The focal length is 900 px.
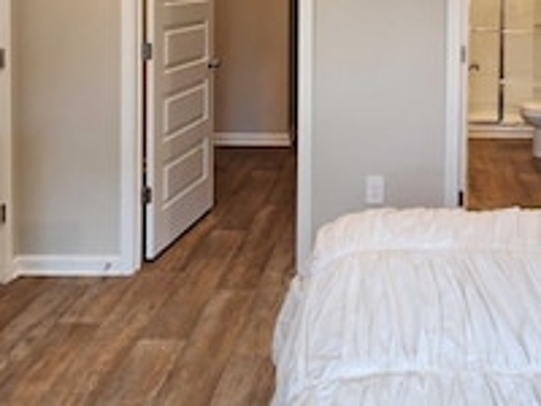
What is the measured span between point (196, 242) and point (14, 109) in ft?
3.92

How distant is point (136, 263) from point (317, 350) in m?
2.88

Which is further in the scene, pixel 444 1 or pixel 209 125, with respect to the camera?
pixel 209 125

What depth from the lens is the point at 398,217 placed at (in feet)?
8.59

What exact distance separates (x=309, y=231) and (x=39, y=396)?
1598 mm

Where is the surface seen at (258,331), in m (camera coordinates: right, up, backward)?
(-0.03, -0.51, -3.77)

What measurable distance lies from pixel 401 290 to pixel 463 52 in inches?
95.8

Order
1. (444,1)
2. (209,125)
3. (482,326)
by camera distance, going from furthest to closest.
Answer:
1. (209,125)
2. (444,1)
3. (482,326)

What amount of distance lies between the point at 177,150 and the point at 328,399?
3.49 metres

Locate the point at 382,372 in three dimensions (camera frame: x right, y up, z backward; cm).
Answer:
(21, -31, -169)

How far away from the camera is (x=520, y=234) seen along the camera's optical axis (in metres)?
2.48

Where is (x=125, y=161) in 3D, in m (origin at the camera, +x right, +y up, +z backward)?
(-0.68, 0.21, -4.46)

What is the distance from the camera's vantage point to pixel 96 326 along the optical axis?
153 inches

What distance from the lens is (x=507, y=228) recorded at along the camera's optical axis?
2.52m

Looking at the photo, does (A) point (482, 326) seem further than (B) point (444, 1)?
No

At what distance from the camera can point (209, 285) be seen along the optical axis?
4.33 metres

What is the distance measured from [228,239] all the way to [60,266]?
0.93 meters

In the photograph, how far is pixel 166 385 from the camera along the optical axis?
3.31 m

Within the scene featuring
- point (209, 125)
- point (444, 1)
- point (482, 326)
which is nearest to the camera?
point (482, 326)

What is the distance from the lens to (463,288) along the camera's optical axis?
2074 millimetres

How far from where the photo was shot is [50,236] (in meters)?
4.58

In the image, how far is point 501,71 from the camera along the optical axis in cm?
806
